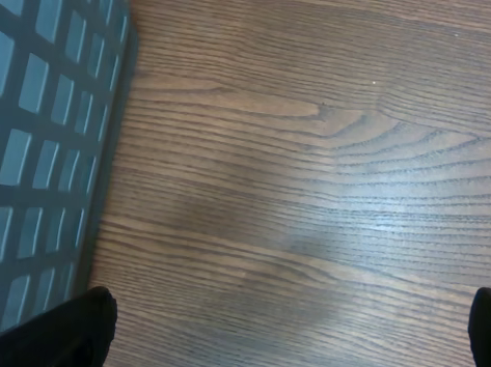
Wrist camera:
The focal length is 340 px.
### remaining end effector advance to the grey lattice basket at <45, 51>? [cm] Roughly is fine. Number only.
10

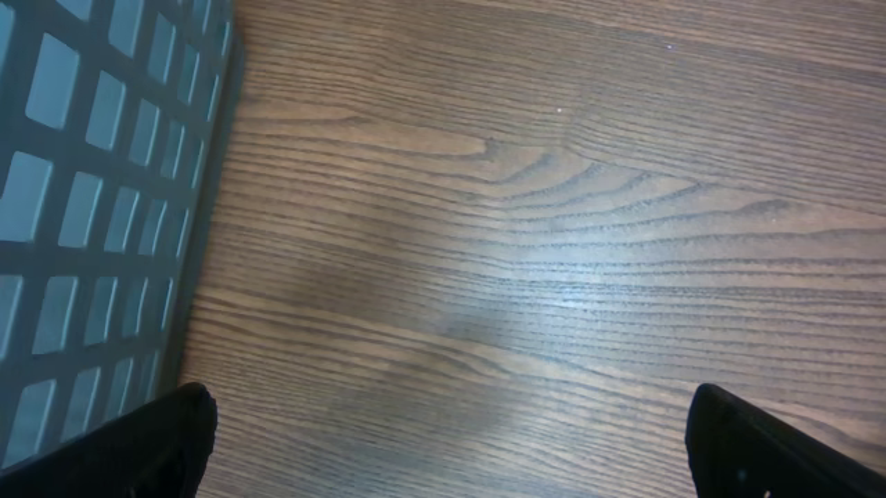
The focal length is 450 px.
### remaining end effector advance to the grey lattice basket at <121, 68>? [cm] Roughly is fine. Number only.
10

